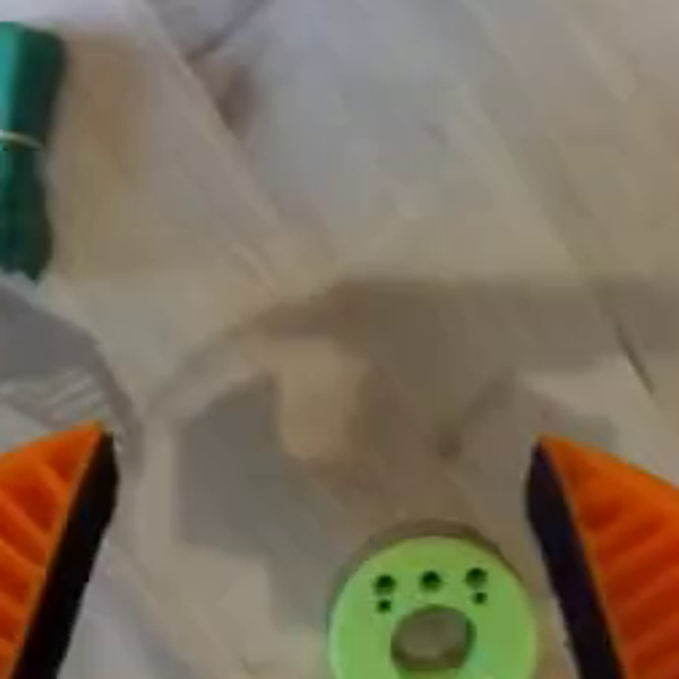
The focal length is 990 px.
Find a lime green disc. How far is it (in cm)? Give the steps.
Location: (429, 610)
Edge pixels: (330, 639), (534, 639)
Span in pixels = 534 − 330 = 204 px
Real span ≈ 8.6 cm
Depth = focal length × real span ÷ span in pixels = 990 × 8.6 ÷ 204 = 41.7 cm
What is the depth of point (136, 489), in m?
0.432
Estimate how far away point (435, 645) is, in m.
0.431
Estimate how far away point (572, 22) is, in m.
0.400
